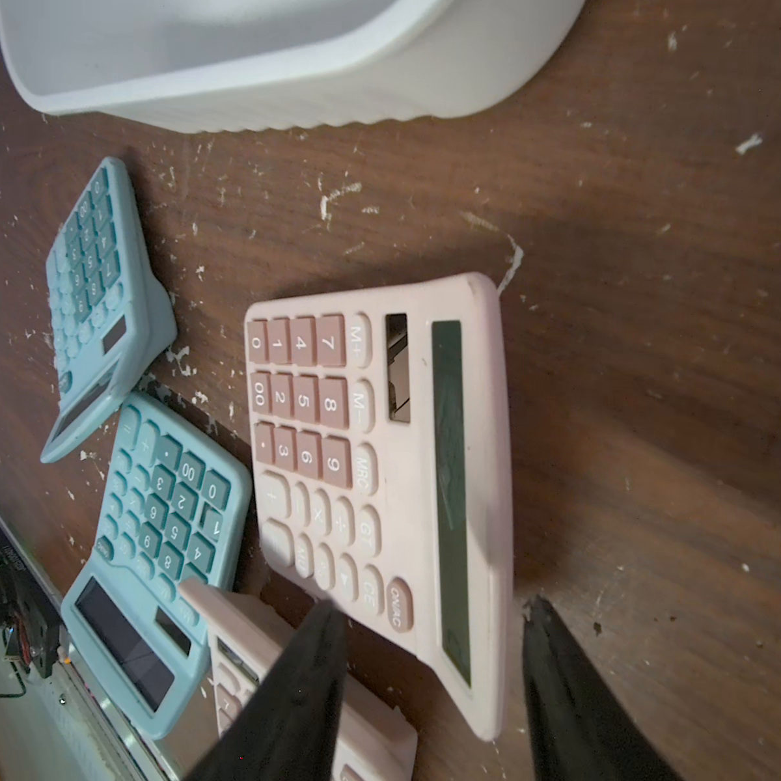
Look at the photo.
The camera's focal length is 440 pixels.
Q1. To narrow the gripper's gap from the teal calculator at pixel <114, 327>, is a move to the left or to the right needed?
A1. left

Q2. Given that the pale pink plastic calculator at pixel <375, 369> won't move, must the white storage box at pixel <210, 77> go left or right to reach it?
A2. right

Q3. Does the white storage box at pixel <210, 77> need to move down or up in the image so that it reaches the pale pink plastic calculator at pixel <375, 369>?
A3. down

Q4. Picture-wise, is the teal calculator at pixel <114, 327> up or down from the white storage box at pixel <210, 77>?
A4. down

